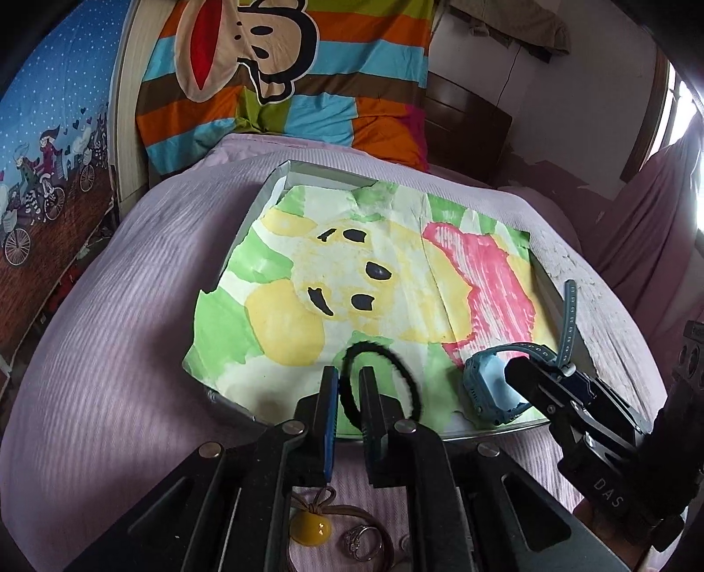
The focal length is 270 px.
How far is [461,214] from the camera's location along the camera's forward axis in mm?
294

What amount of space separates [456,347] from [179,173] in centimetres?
116.8

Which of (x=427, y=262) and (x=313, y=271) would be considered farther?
(x=427, y=262)

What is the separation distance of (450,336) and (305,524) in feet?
0.555

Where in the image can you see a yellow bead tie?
(310, 528)

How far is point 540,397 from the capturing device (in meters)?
0.121

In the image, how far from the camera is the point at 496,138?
48.69 inches

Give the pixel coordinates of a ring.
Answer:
[363,544]

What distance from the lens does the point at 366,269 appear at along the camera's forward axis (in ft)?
0.719

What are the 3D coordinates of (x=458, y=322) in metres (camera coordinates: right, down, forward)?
(0.094, 0.013, 0.216)

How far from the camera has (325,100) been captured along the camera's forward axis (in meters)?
0.872

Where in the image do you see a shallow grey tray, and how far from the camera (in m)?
(326, 170), 0.257 m

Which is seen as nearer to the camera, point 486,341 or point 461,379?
point 461,379

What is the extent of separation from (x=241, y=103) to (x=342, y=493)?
3.786 feet

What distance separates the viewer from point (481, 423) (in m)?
0.158

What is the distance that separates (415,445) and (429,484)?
0.016 meters

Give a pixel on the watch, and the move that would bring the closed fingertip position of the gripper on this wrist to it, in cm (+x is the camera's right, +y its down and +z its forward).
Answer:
[489, 387], offset (9.5, 1.9, 2.7)

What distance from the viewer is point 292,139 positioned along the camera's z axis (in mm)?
826

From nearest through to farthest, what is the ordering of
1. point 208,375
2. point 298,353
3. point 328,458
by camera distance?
point 328,458 < point 208,375 < point 298,353

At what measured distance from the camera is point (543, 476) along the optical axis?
0.136m

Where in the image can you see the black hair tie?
(396, 365)

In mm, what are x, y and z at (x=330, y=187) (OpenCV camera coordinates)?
(-19, -127, 268)
